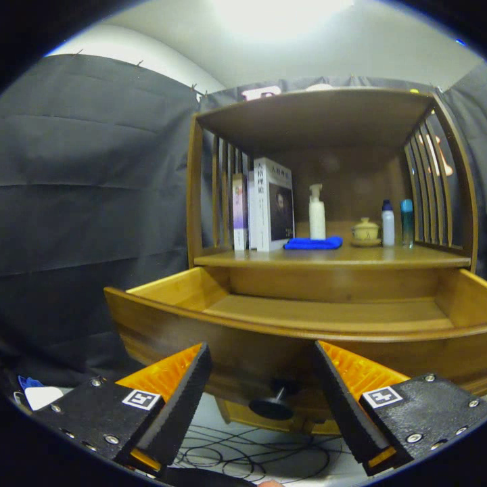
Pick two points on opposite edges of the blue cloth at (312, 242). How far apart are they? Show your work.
Real size ≈ 14.5 cm
Opposite edges: (287, 242), (341, 242)
Size in the image = 341 - 287 = 54 px
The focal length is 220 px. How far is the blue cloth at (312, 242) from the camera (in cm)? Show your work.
Distance = focal length * real size / size in the image = 220 * 14.5 / 54 = 59.1 cm
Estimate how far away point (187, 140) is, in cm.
119.3
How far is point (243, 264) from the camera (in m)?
0.404
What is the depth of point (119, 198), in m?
0.834
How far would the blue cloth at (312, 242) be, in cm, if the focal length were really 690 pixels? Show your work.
Distance = focal length * real size / size in the image = 690 * 14.5 / 54 = 185.3 cm
